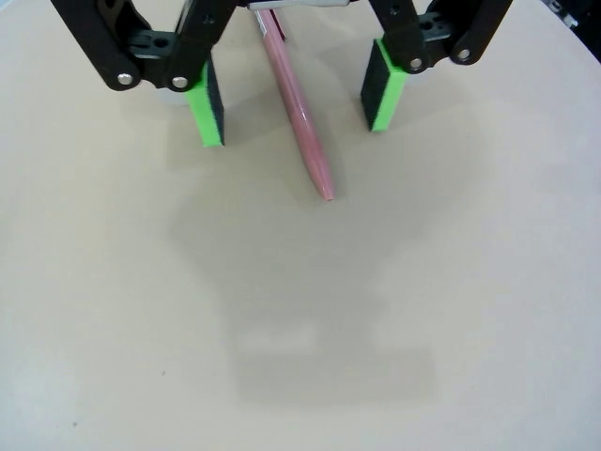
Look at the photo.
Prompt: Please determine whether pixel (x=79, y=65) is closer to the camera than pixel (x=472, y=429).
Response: No.

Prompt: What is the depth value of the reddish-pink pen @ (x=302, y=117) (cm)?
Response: 15.4 cm.

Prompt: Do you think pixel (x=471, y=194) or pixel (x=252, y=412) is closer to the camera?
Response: Pixel (x=252, y=412).

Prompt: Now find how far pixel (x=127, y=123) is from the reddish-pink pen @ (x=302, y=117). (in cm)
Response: 9.4 cm.

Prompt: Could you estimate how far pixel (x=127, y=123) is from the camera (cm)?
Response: 16.2 cm.

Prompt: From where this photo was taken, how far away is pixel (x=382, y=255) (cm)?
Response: 13.8 cm.

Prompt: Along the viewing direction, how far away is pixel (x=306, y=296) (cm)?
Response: 13.4 cm.

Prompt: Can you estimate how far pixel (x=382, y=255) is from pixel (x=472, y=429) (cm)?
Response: 8.9 cm.

